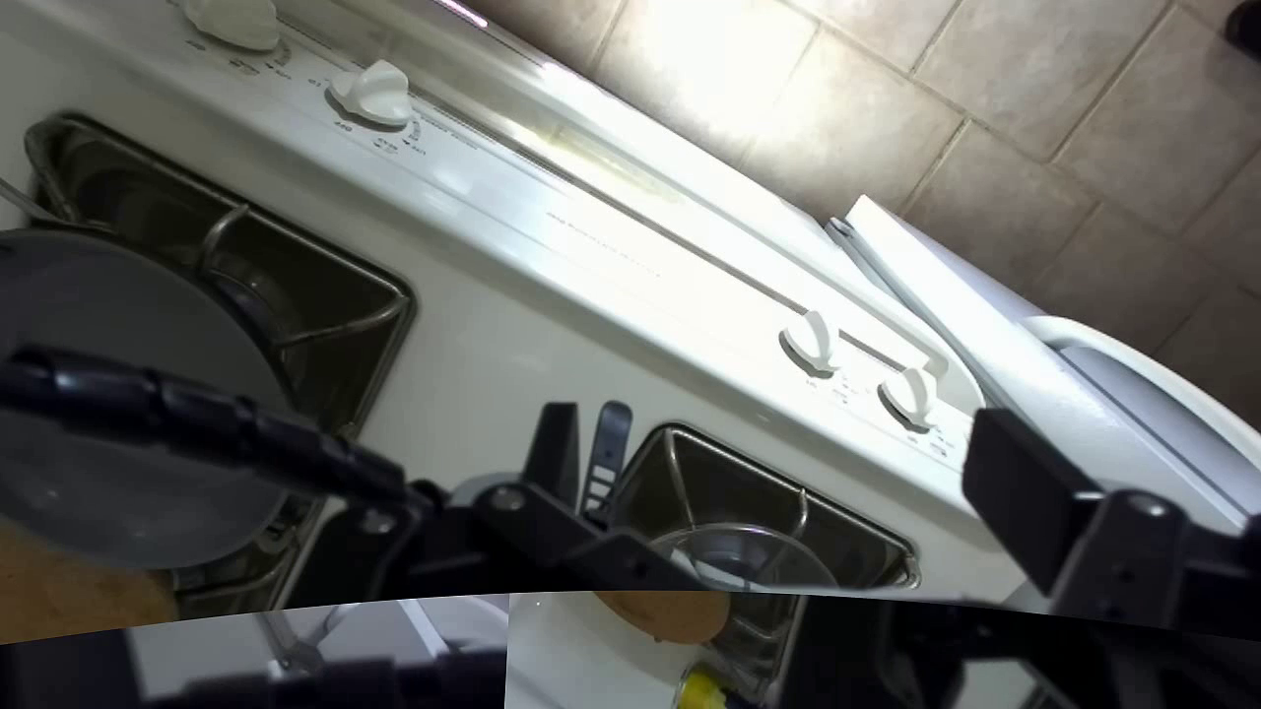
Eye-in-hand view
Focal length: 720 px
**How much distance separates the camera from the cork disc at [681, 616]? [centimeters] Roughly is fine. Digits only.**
8

